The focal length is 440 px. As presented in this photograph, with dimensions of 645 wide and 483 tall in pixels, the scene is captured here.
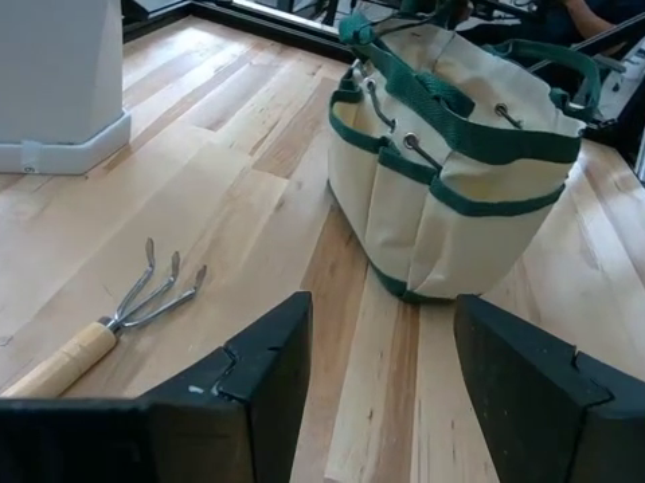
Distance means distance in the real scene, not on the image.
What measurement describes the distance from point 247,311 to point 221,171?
0.497 feet

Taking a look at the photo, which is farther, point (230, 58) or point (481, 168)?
point (230, 58)

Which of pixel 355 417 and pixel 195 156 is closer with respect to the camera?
pixel 355 417

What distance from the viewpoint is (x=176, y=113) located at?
17.00 inches

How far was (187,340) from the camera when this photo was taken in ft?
0.83

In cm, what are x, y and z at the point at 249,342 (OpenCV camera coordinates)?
(-1.3, 1.8, 7.8)

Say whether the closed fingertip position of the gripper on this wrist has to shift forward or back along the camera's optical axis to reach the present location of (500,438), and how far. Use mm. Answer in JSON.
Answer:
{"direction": "back", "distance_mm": 29}

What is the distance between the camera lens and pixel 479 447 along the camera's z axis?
0.24 meters

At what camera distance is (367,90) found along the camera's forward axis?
287mm

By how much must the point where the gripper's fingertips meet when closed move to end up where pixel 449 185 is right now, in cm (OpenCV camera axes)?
(5.7, -5.2, 13.7)

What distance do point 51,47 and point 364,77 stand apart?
0.673 feet

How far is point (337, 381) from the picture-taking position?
25.3cm

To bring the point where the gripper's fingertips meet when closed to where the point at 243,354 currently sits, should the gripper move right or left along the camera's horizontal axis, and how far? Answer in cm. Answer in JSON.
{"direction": "left", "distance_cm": 2.9}

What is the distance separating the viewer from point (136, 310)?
0.26 metres

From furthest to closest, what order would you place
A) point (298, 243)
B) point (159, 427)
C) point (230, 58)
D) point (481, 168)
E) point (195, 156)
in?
point (230, 58) > point (195, 156) > point (298, 243) > point (481, 168) > point (159, 427)

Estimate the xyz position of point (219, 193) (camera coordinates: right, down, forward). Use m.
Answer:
(-0.082, -0.038, 0.355)

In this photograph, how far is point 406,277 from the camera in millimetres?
305

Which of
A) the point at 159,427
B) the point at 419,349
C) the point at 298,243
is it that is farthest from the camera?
the point at 298,243

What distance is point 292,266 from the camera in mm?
313

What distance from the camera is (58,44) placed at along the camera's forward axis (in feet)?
0.96

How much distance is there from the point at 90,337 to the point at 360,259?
7.31 inches

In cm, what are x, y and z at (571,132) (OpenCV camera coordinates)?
(14.1, -6.2, 23.9)

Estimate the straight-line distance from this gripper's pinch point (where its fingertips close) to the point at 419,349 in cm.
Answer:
18.7

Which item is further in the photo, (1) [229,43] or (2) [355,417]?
(1) [229,43]

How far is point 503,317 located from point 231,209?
0.924 ft

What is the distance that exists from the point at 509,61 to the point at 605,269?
0.23m
